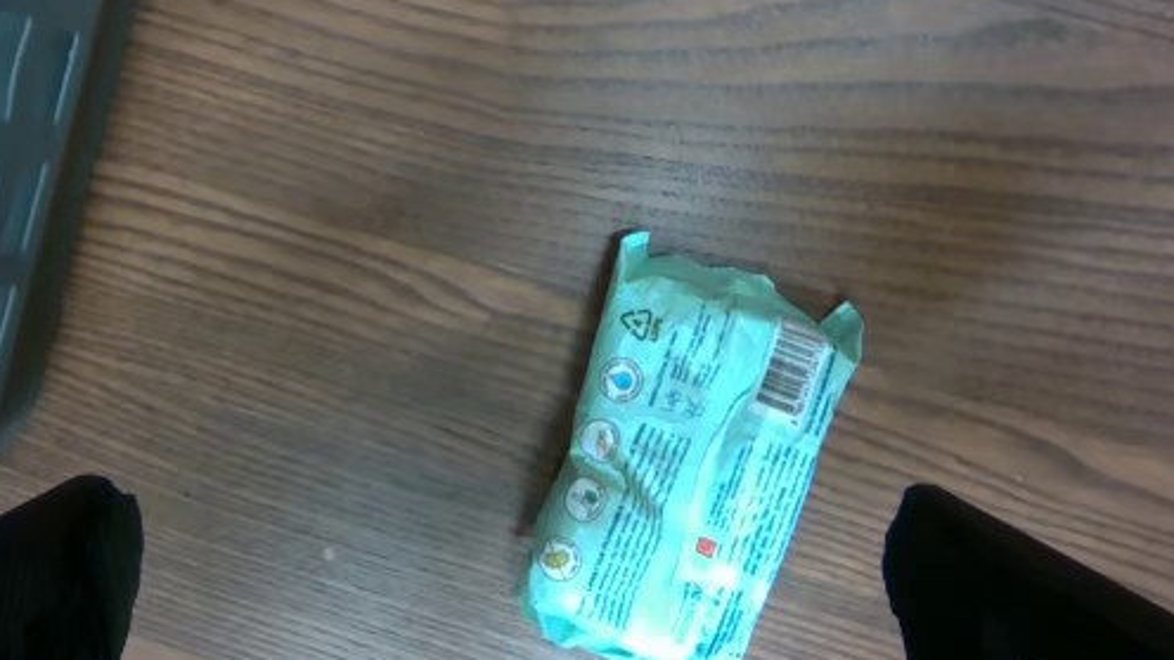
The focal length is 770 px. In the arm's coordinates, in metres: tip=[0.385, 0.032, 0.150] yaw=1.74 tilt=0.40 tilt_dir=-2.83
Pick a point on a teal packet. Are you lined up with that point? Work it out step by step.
Teal packet: at (718, 379)
Going straight down, the gripper lands at: (527, 326)
Gap right in the picture ≈ 0.057 m
Gap up in the picture ≈ -0.011 m
Picture right, in the arm's axes = (cos(yaw), sin(yaw)) = (cos(1.74), sin(1.74)) = (-0.168, 0.986)
Picture up, in the arm's axes = (-sin(yaw), cos(yaw)) = (-0.986, -0.168)
Move = gap right * picture right + gap up * picture up = 0.057 * (-0.168, 0.986) + (-0.011) * (-0.986, -0.168) = (0.001, 0.058) m
New position = tip + move = (0.385, 0.032) + (0.001, 0.058) = (0.386, 0.090) m
Length of the move = sqrt(0.001^2 + 0.058^2) = 0.058 m
Lined up (within 0.02 m)? 0.058 >= 0.02, so no
